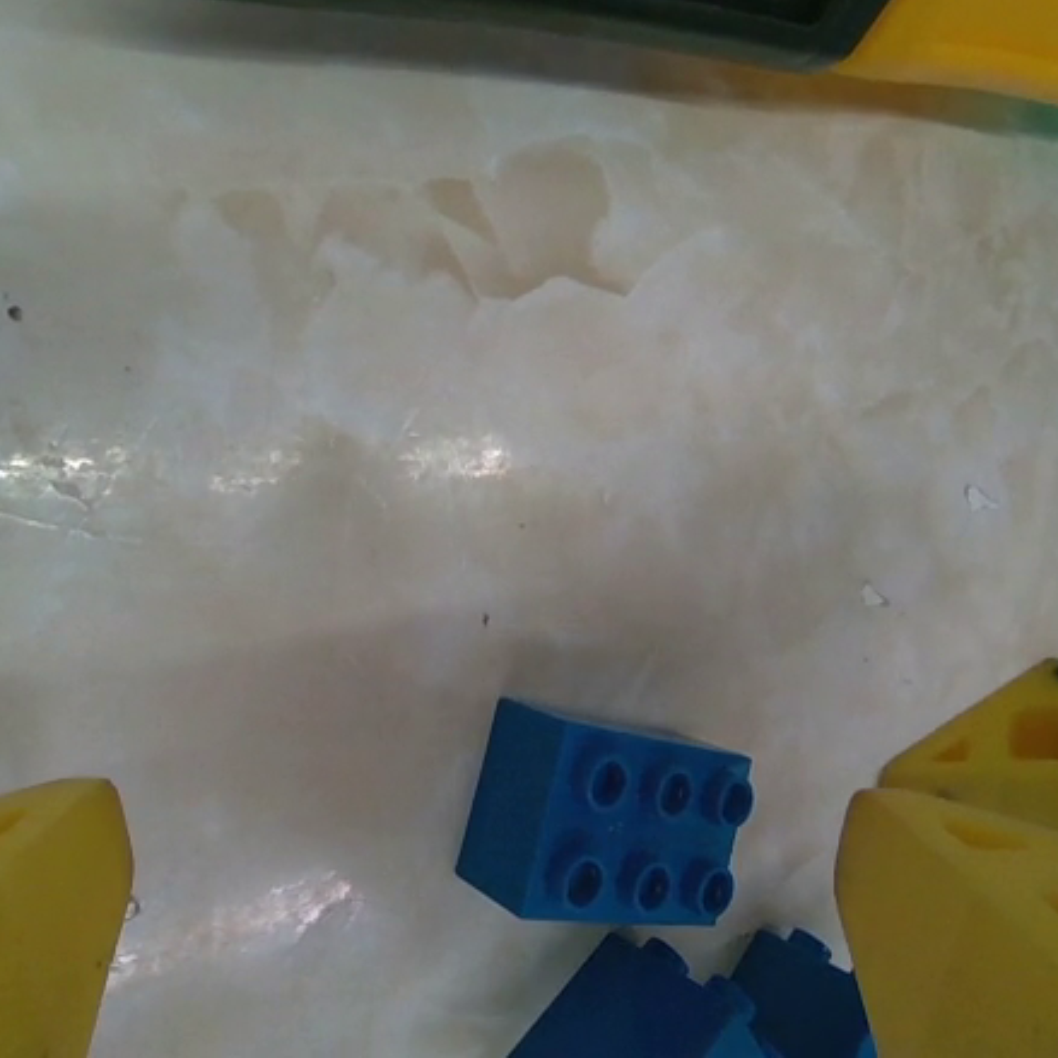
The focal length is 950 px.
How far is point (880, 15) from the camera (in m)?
0.16
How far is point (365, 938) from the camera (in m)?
0.15
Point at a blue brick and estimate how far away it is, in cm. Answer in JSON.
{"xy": [810, 1008], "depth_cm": 19.1}
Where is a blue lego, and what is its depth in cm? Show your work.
Position in the image: (601, 823)
Edge pixels: (585, 921), (628, 731)
Size in the image = sqrt((628 - 585)^2 + (921 - 731)^2) = 195 px
Physical size ≈ 3.2 cm
Distance = focal length * physical size / size in the image = 950 * 3.2 / 195 = 15.6 cm
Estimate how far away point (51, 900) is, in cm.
7.9
